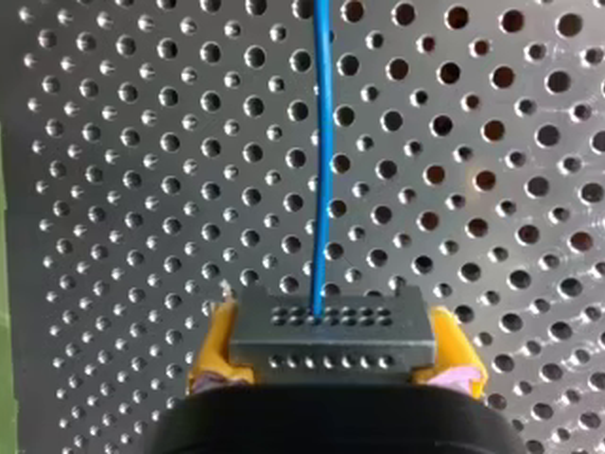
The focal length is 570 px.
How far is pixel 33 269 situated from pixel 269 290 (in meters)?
0.132

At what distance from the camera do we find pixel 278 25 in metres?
0.236

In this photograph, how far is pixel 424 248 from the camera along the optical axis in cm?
24.5

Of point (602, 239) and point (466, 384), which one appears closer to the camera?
point (466, 384)

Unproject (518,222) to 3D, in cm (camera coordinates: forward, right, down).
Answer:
(23.1, 8.9, -0.2)

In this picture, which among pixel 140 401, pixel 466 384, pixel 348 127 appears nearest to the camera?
pixel 466 384

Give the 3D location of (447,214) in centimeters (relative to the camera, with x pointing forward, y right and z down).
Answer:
(23.8, 6.1, -0.5)

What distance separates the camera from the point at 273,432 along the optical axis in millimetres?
75

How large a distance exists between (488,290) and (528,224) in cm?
3.3

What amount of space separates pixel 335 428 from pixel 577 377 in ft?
0.678

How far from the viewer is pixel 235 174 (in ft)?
0.862

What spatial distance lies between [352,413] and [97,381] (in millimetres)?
276

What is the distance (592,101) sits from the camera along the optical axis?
211mm

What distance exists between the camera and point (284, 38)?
0.780 feet

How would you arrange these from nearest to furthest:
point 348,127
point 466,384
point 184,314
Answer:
point 466,384, point 348,127, point 184,314

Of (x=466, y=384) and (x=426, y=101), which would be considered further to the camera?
(x=426, y=101)

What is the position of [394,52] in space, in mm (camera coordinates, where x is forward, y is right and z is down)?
(226, 36, -69)

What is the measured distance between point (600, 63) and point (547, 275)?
0.084 meters

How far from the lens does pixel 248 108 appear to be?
0.824 feet

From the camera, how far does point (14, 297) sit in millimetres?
318

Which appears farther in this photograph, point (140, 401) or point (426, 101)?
point (140, 401)

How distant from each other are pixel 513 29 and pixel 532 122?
0.116ft

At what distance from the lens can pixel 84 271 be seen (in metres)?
0.301
